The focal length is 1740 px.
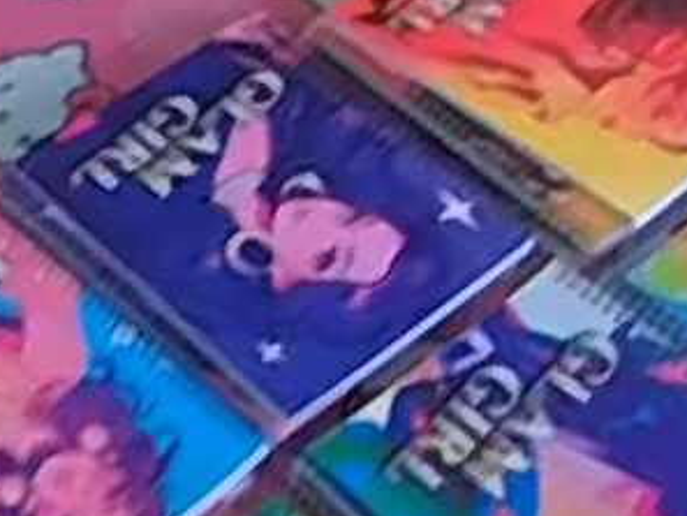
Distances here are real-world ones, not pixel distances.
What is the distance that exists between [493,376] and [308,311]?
0.085m

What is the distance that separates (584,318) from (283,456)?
0.476 ft

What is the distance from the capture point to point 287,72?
2.798 feet

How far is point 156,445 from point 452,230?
0.173m

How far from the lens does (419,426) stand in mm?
720

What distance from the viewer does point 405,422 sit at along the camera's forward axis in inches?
28.36

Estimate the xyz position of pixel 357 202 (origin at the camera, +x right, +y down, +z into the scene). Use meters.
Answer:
(0.006, -0.025, 0.798)

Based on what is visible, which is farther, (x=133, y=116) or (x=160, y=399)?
(x=133, y=116)

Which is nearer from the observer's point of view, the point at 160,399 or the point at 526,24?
the point at 160,399

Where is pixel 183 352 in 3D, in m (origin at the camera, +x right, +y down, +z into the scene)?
(-0.069, 0.041, 0.748)

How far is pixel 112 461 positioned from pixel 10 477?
0.138 feet

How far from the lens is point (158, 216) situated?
2.625 ft

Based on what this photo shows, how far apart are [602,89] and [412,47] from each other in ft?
0.319

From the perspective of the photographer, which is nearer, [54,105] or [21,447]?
[21,447]

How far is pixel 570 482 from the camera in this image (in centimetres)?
70.9

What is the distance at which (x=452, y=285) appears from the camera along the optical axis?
785 millimetres

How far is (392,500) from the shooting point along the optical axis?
69.8 centimetres

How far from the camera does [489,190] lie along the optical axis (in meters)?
0.819

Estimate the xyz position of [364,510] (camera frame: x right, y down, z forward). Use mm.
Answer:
(8, 100, 698)

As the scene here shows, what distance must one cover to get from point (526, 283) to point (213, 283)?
0.452 ft

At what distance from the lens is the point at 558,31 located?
88.2 centimetres
